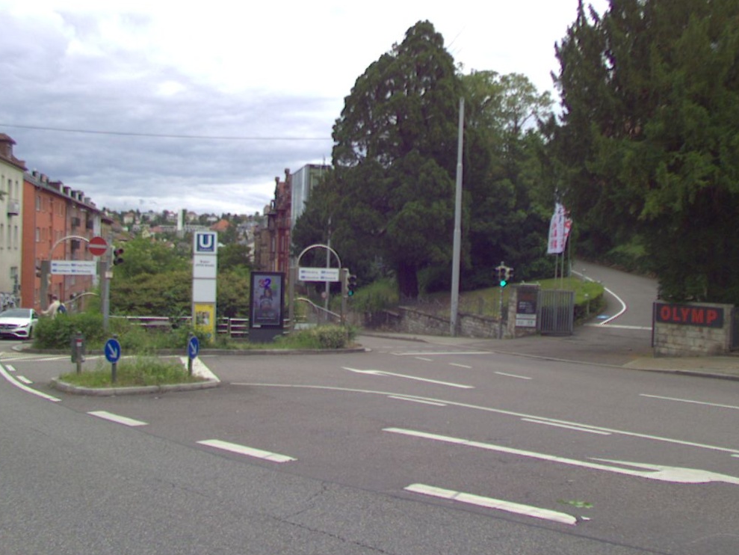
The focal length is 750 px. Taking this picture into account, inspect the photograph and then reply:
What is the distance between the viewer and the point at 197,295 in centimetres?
2917

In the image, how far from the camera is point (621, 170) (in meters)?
22.5

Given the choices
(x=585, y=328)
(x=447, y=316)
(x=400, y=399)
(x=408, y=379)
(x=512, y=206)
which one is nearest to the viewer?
(x=400, y=399)

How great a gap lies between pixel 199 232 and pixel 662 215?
14.6 meters

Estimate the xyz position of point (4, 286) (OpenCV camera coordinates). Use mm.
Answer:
(-29053, 720, 58092)

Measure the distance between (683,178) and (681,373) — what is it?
19.2 ft

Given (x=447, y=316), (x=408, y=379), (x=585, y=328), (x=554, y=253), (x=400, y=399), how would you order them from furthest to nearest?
(x=554, y=253)
(x=447, y=316)
(x=585, y=328)
(x=408, y=379)
(x=400, y=399)

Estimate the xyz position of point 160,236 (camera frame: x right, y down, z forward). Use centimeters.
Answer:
(-923, -172, 3243)

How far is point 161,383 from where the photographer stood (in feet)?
41.9

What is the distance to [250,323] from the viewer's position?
82.5ft

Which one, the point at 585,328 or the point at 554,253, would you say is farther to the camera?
the point at 554,253

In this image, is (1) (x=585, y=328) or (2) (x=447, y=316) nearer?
(1) (x=585, y=328)

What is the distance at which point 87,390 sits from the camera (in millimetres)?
12001

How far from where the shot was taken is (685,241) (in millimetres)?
24288

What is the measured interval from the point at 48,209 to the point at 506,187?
160 feet

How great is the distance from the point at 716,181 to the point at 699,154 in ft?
3.10

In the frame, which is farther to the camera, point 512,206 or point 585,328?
point 512,206

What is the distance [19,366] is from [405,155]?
3838 cm

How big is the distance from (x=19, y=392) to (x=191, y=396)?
2.94 metres

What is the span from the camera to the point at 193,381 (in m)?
13.2

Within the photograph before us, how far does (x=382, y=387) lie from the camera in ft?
45.2

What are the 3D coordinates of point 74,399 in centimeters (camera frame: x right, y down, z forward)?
(-454, 183, 1127)

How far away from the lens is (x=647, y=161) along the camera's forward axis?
22785 mm
